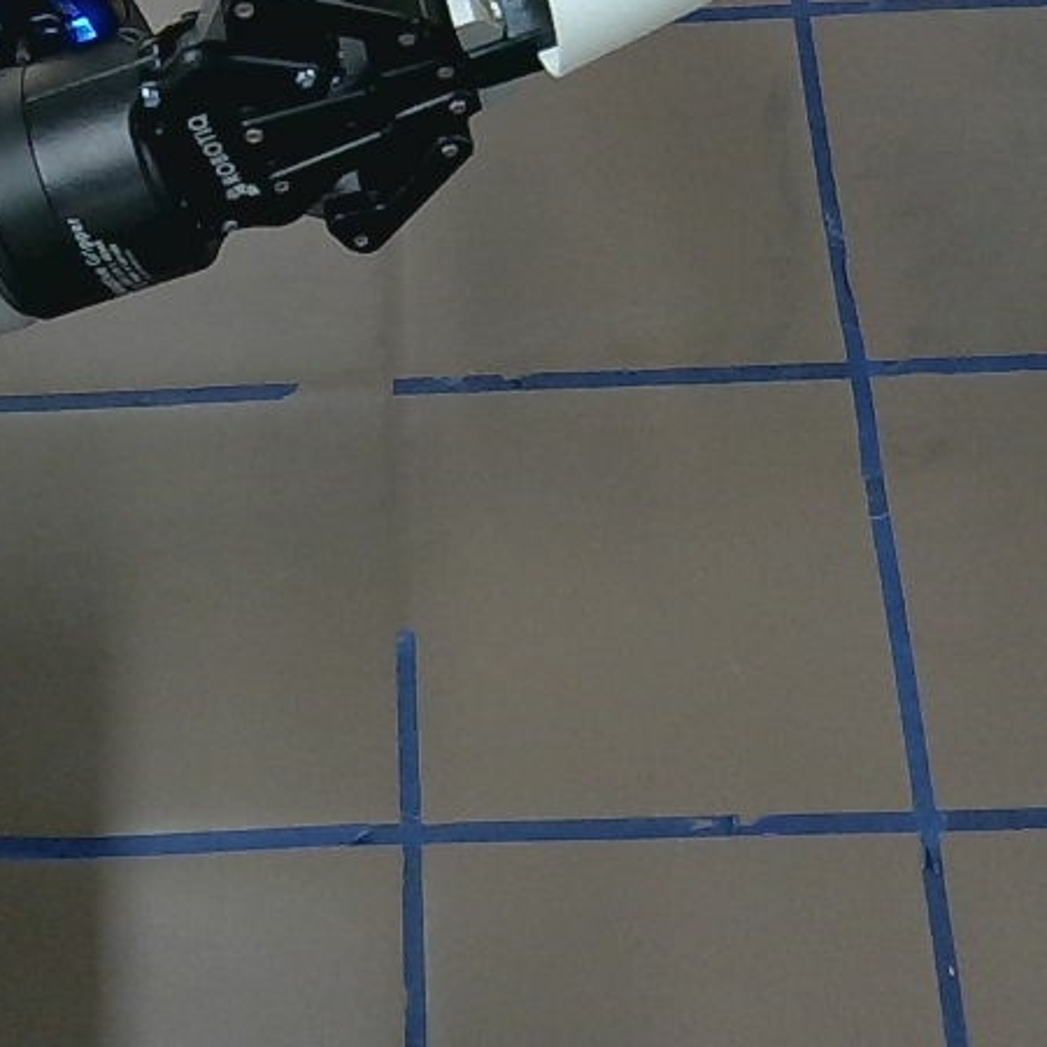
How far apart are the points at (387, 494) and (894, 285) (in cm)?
30.5
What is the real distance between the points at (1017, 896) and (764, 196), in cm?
39.1
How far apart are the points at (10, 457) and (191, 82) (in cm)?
46.5
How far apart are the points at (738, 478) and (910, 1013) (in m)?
0.271
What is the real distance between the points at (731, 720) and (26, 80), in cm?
49.9
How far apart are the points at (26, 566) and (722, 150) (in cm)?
45.6
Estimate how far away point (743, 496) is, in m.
0.848
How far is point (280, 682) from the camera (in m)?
0.822
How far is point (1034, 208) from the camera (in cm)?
90.6
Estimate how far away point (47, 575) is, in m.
0.850
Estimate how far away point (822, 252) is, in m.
0.903
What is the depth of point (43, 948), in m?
0.773
